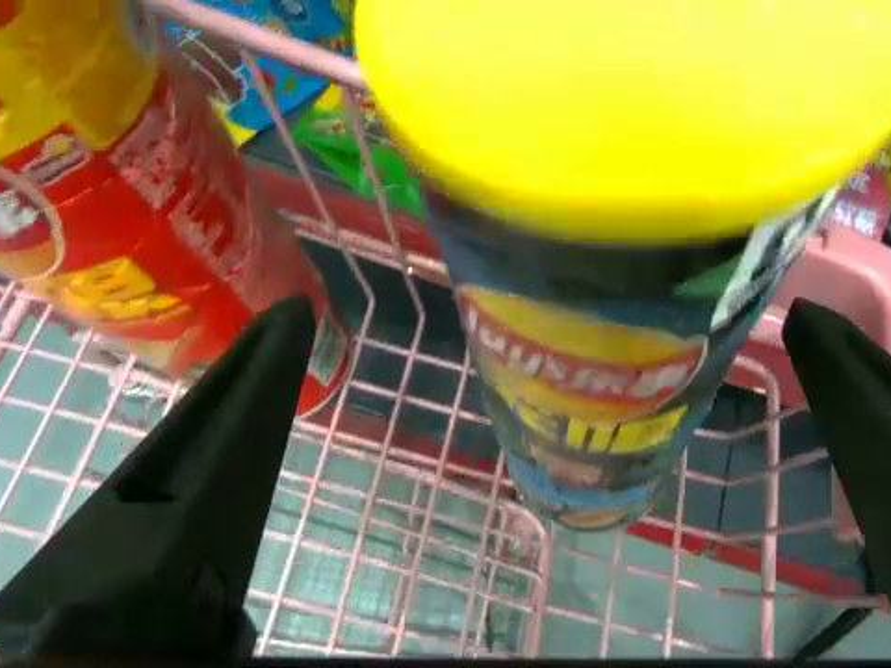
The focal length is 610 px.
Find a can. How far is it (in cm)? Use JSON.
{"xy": [82, 177], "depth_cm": 13.2}
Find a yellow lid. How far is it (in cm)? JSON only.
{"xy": [630, 121], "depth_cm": 6.9}
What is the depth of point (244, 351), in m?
0.104
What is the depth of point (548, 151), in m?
0.069
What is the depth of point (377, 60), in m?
0.077
